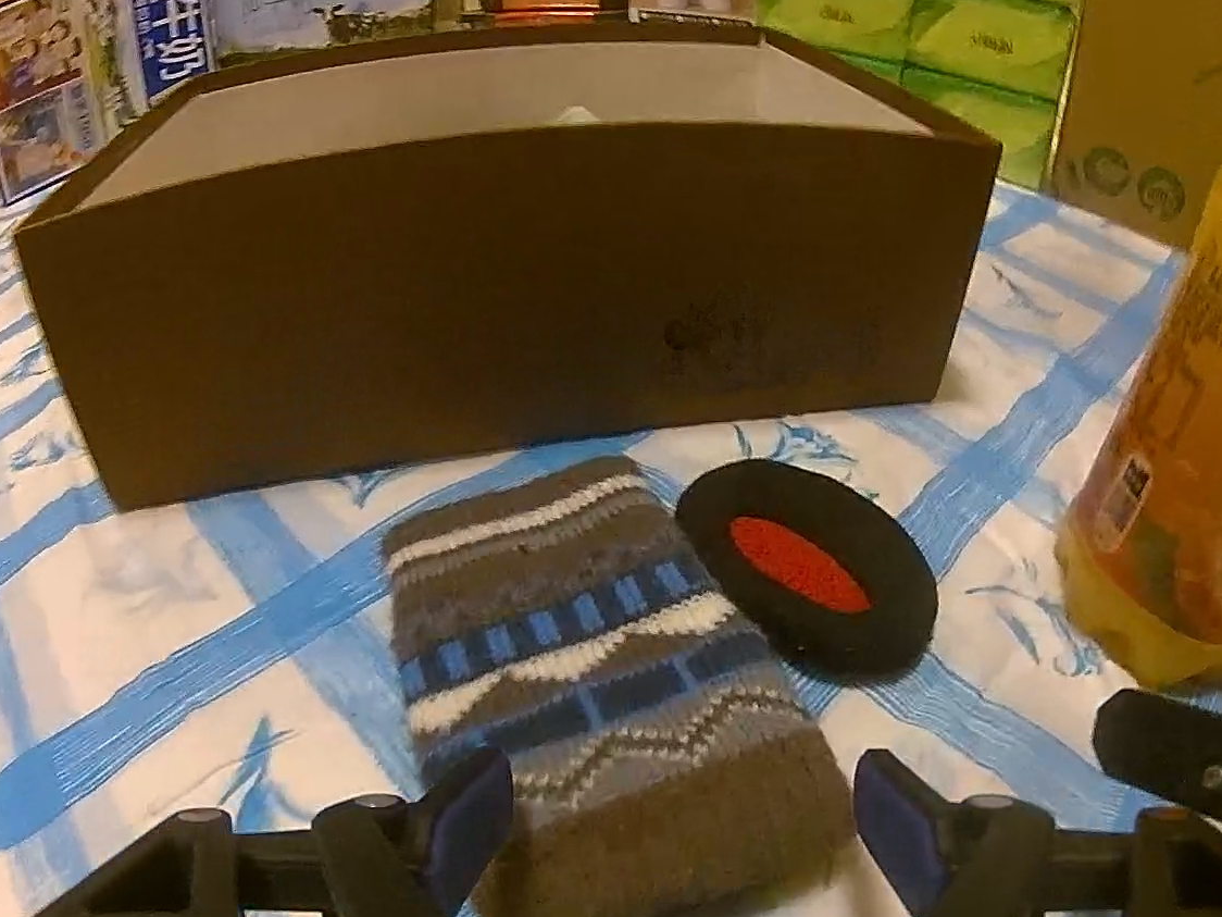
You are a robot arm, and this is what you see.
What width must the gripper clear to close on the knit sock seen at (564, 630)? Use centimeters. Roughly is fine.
Looks like 9 centimeters.
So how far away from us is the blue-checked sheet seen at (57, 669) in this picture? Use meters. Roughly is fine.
0.20 meters.
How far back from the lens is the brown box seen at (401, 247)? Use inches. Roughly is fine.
9 inches or so.
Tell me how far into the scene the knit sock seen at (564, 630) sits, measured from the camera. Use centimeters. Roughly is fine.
Roughly 21 centimeters.
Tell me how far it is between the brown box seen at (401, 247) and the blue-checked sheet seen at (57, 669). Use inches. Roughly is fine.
About 7 inches apart.
